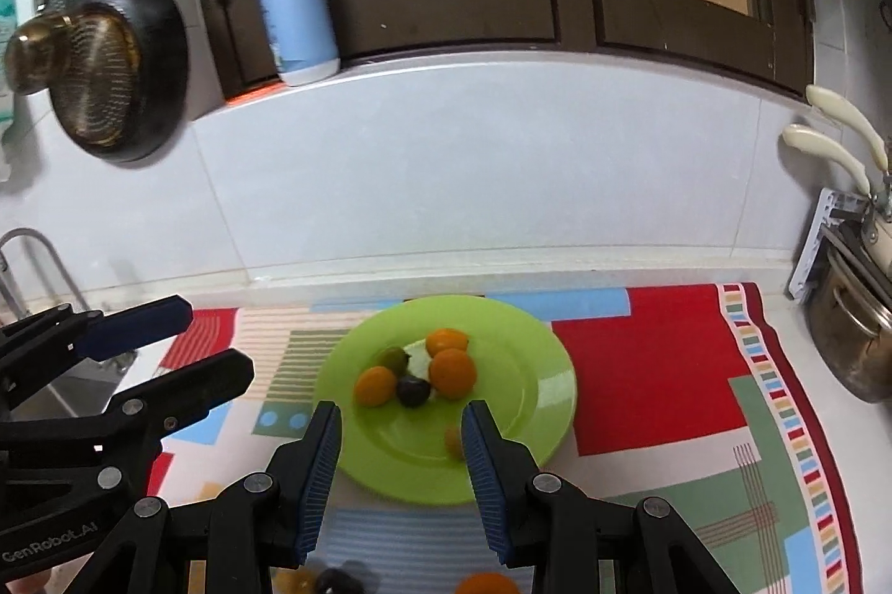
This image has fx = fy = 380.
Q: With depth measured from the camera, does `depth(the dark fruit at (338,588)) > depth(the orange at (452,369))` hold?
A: no
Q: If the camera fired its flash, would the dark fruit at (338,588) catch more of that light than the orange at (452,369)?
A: yes
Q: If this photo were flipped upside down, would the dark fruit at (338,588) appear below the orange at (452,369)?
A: no
